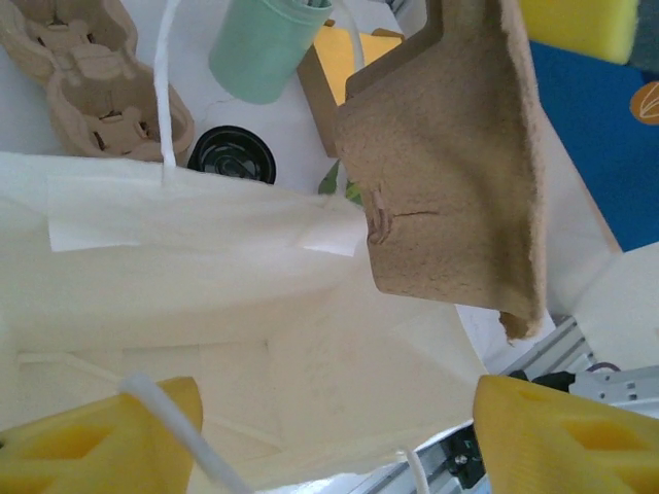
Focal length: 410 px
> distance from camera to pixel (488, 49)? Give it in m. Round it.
Around 0.08 meters.
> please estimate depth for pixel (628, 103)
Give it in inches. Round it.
Around 24 inches.
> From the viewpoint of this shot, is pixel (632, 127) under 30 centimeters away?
No.
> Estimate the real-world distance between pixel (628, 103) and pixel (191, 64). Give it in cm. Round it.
Around 64 centimeters.
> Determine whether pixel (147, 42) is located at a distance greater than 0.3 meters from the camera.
Yes.
